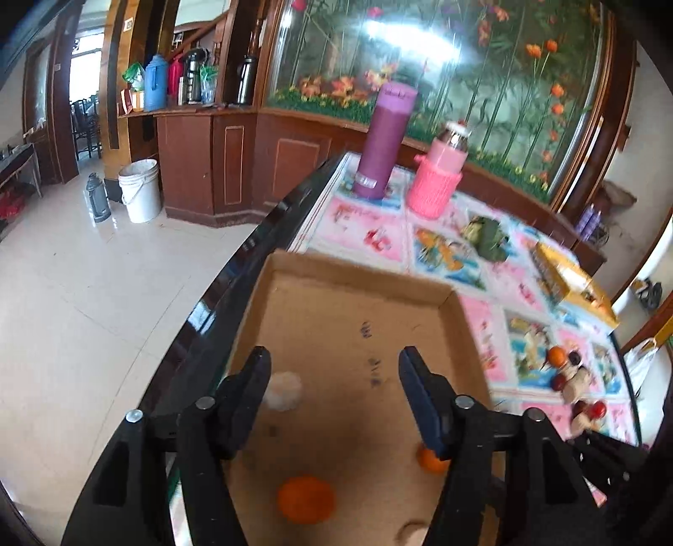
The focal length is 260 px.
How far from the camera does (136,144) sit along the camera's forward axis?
4.036 ft

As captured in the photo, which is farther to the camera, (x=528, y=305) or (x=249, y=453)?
(x=528, y=305)

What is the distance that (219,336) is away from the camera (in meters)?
0.214

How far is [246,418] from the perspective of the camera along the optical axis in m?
0.076

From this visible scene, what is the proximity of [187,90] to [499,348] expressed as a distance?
5.990 feet

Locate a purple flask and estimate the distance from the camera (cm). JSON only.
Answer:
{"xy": [385, 141], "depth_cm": 38.5}

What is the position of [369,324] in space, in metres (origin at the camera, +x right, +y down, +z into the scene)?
(0.034, 0.041, 0.255)

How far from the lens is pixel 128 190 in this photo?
1.194 meters

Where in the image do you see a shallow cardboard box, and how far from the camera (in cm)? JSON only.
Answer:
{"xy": [362, 275], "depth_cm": 26.0}

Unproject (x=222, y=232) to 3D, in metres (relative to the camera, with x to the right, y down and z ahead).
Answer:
(-0.695, -0.312, 1.462)

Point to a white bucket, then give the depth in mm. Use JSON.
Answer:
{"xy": [141, 189], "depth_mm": 1233}

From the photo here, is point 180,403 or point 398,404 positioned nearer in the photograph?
point 180,403

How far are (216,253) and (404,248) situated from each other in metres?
1.232

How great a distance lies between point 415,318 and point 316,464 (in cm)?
18.3

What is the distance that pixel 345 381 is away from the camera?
0.207 metres

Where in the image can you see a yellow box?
[572,279]

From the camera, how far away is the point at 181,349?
199mm

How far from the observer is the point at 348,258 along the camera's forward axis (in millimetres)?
328

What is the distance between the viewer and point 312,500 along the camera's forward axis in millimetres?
113

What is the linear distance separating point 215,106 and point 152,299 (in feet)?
3.502

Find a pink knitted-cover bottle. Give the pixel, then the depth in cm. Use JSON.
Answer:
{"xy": [438, 177], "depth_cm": 40.0}

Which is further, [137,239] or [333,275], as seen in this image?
[137,239]
